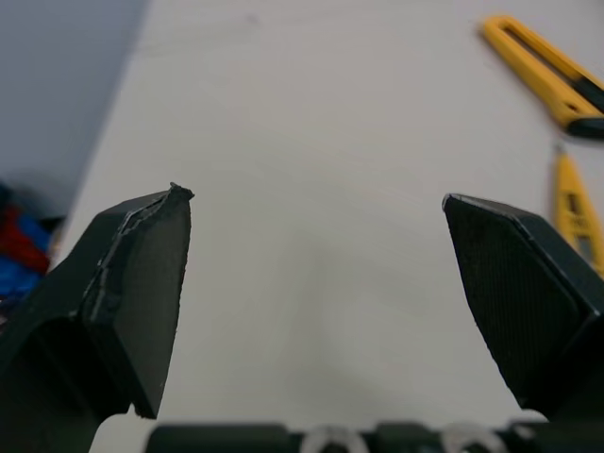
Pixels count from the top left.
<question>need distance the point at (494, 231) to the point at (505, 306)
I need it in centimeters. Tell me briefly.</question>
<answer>Approximately 1.5 cm.</answer>
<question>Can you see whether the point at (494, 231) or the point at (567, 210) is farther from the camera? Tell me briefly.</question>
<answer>The point at (567, 210) is more distant.</answer>
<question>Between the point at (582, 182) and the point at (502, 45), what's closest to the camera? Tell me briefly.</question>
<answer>The point at (582, 182) is nearer the lens.</answer>
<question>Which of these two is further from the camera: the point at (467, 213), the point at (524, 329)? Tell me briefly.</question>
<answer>That would be the point at (467, 213).</answer>
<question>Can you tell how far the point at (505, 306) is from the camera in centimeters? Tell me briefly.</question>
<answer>Close to 7.2 cm.</answer>
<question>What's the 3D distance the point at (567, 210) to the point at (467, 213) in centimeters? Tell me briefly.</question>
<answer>I get 14.8 cm.</answer>
